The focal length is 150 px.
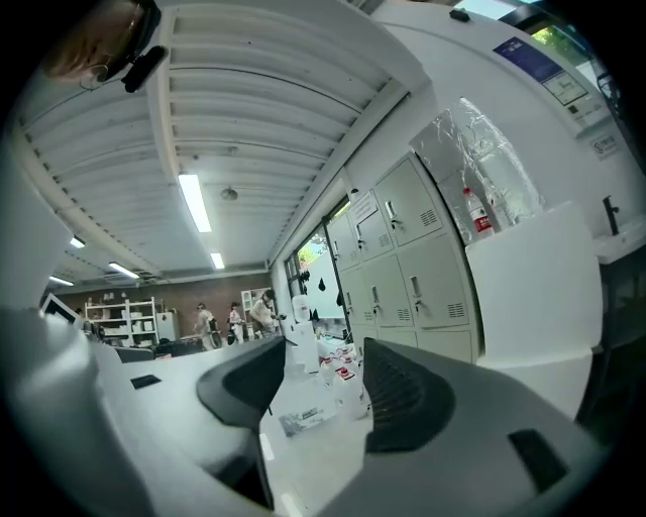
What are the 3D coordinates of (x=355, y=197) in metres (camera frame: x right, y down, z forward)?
(0.245, -0.485, 1.068)

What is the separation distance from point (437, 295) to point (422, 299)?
85mm

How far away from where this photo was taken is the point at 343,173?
1.752 metres

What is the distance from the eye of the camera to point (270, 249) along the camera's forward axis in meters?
4.507

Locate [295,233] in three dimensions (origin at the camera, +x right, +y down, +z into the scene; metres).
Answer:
(-0.601, -0.626, 3.246)

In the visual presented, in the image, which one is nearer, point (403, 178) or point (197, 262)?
point (403, 178)

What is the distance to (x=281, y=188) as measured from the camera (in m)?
2.164

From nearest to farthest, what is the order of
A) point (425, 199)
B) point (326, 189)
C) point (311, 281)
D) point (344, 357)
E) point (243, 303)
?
point (425, 199) < point (344, 357) < point (326, 189) < point (311, 281) < point (243, 303)

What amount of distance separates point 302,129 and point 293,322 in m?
4.455

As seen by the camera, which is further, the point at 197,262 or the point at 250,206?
the point at 197,262

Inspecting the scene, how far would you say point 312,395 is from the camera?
1.350 meters

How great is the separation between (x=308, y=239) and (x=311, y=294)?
1273 mm

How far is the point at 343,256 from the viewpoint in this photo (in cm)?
122.3

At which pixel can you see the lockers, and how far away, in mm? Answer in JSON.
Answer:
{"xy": [404, 257], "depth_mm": 772}

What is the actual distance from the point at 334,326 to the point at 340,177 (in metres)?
2.537

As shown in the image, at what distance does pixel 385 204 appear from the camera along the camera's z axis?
0.842 meters

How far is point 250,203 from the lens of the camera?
2.299 metres

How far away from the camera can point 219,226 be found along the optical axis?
8.575 feet
